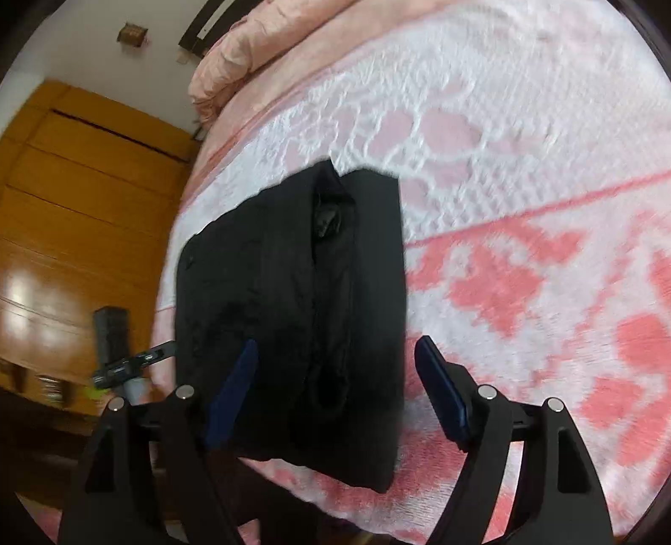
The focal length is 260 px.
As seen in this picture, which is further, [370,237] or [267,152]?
[267,152]

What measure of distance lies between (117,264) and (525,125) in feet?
6.813

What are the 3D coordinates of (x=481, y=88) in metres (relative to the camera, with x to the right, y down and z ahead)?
(0.127, -0.161, 0.158)

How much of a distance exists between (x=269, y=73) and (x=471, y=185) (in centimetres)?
82.5

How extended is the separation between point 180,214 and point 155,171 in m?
1.483

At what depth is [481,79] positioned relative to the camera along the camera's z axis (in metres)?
0.158

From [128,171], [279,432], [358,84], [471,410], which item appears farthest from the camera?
[128,171]

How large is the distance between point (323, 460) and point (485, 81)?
32.0cm

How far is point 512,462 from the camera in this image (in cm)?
8.5

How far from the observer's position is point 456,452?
4.31 inches

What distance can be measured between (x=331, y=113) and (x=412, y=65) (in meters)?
0.124

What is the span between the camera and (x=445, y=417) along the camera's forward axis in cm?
7.4

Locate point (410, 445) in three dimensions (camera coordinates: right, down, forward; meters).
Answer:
(0.046, 0.106, 0.130)

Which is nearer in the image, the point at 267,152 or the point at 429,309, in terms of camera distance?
the point at 429,309

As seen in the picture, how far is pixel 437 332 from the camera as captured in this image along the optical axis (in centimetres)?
14.8

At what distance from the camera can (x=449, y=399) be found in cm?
7.4

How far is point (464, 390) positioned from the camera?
73 mm

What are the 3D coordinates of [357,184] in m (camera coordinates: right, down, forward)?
(0.014, -0.056, 0.160)

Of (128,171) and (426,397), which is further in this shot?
(128,171)

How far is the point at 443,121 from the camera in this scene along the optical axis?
181mm

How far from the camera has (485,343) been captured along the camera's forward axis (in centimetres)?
12.6

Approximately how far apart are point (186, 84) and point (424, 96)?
2.295 metres

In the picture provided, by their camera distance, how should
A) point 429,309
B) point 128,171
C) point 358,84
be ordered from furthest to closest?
point 128,171 → point 358,84 → point 429,309
